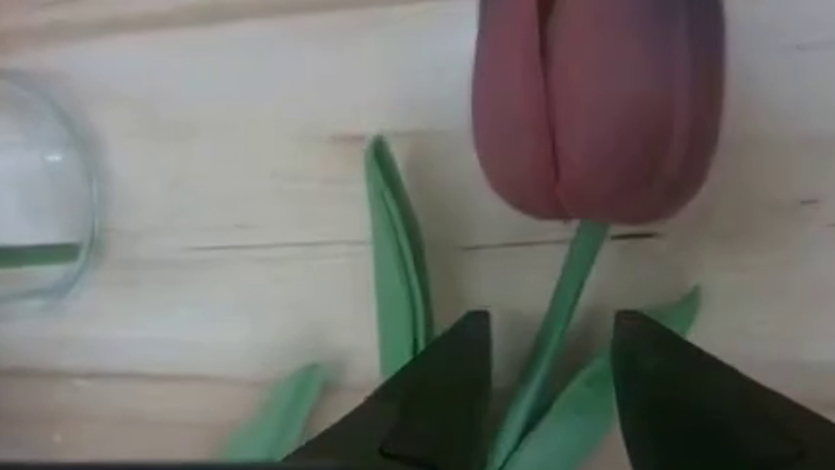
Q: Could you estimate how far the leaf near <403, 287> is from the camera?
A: 0.122 metres
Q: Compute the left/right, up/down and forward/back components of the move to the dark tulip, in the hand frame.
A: 0.004 metres to the right, 0.049 metres up, 0.006 metres back
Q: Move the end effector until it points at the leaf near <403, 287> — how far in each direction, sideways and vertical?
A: 0.028 metres to the left, 0.002 metres up
